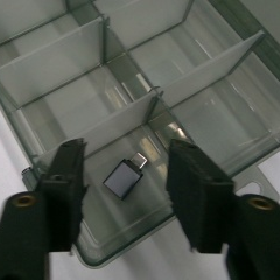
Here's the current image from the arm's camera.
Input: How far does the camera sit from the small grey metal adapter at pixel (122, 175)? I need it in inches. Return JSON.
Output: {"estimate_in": 5.5}
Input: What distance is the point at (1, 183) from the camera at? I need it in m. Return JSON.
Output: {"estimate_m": 0.137}
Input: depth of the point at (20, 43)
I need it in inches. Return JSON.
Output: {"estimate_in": 6.4}
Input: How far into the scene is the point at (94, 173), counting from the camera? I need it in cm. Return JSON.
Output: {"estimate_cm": 14.6}
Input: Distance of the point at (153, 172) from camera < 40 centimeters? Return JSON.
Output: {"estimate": true}
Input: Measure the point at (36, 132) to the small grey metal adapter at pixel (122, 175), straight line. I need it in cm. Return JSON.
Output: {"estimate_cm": 5.9}
